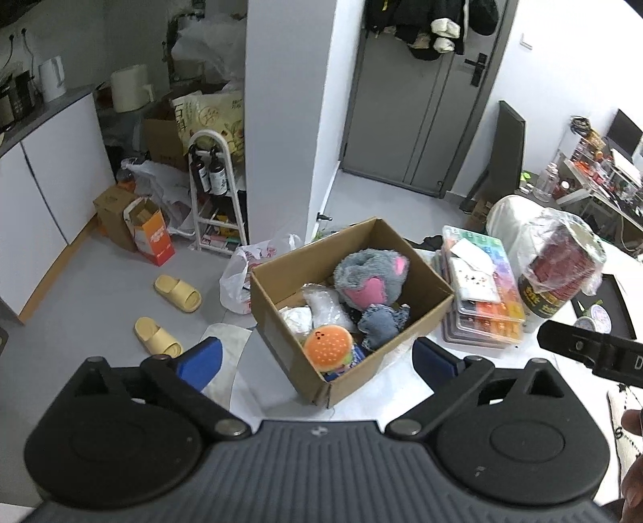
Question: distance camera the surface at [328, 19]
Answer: 57.0 centimeters.

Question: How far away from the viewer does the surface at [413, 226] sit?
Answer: 166.6 centimeters.

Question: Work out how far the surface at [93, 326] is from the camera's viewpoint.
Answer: 101.1 centimeters.

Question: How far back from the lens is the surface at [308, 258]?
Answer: 37.2 centimeters.

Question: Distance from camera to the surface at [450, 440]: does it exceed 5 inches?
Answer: No.

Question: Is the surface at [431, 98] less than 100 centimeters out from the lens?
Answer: No.

